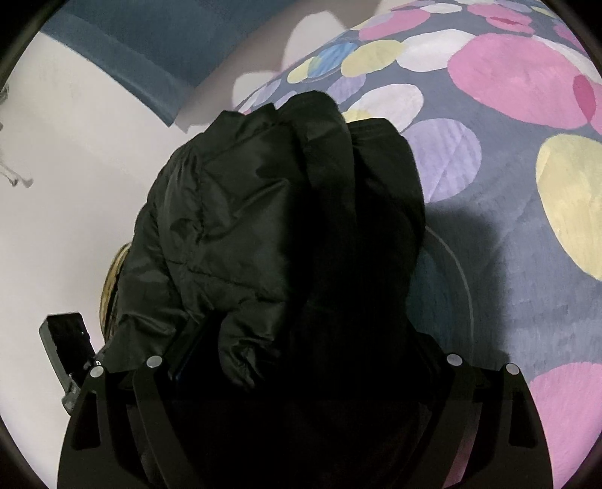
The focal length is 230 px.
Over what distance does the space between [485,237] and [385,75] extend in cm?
21.9

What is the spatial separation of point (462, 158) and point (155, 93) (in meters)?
0.822

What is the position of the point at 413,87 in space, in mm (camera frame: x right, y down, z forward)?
(104, -158, 160)

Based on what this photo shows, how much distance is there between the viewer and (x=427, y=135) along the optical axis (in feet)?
0.442

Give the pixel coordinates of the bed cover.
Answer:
(508, 188)

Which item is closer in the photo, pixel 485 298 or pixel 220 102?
pixel 485 298

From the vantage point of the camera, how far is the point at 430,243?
110 millimetres

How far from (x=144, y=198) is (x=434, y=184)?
1347mm

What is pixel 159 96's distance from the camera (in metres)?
0.504

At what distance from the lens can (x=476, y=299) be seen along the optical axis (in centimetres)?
8.3

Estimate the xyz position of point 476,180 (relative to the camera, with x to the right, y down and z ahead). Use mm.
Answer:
(99, -42, 101)

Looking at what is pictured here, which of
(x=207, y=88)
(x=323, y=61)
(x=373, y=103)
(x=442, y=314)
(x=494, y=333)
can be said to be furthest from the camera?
(x=207, y=88)

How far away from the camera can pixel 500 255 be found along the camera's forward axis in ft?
0.267

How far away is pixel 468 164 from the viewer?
0.107 metres

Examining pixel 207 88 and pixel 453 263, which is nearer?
pixel 453 263

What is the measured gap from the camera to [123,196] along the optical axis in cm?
92.9

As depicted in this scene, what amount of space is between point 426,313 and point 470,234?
47 millimetres

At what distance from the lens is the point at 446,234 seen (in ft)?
0.346
